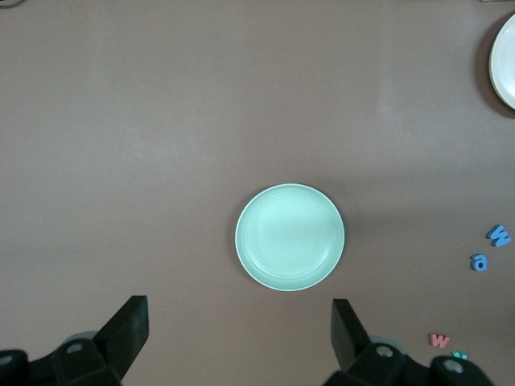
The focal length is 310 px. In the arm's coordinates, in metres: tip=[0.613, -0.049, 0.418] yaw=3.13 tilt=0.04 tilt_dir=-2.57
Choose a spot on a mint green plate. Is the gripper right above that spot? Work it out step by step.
Mint green plate: pixel (290, 233)
Spot straight below the gripper: (247, 215)
Offset right in the image: about 0.079 m
Offset up in the image: about -0.037 m
Image right, in the arm's axes = (cos(yaw), sin(yaw)) = (cos(3.13), sin(3.13)) = (-1.000, 0.012)
Image up, in the arm's axes = (-sin(yaw), cos(yaw)) = (-0.012, -1.000)
Move = offset right * image right + offset up * image up = 0.079 * (-1.000, 0.012) + (-0.037) * (-0.012, -1.000) = (-0.079, 0.038) m
Goal = tip + move = (0.613, -0.049) + (-0.079, 0.038) = (0.534, -0.011) m
Distance to move = sqrt((-0.079)^2 + 0.038^2) = 0.088 m
Lined up (within 0.02 m)? 0.088 >= 0.02, so no
